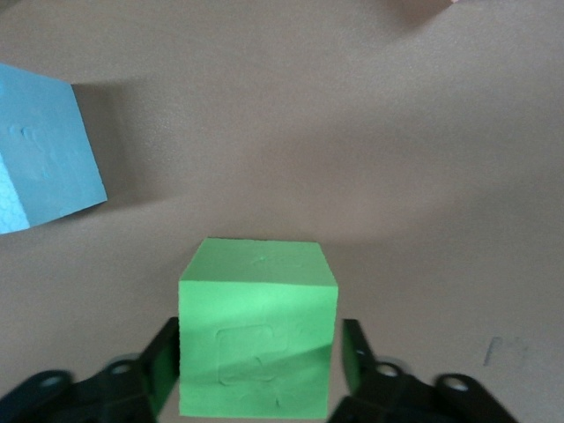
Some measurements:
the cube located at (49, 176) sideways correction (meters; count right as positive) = -0.083
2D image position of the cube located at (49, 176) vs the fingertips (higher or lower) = higher
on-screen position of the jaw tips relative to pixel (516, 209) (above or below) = below
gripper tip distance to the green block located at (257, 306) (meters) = 0.047
